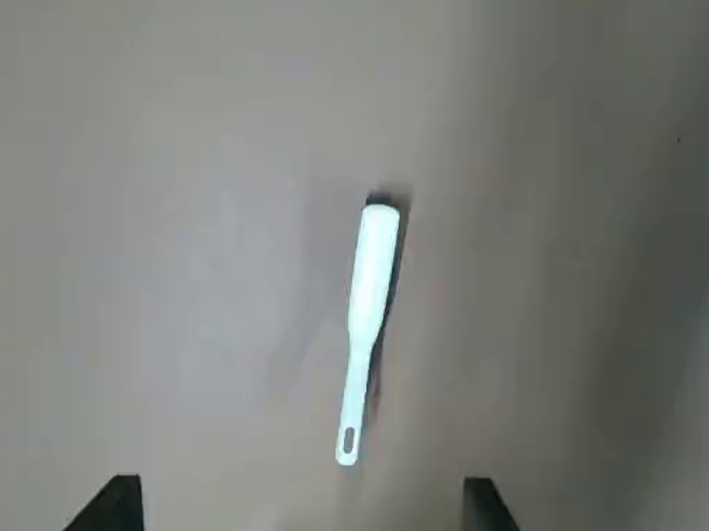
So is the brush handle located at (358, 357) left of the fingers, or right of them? right
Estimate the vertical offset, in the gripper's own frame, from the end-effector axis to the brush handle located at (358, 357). 0.054 m down
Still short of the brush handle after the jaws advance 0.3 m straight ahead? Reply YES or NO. YES
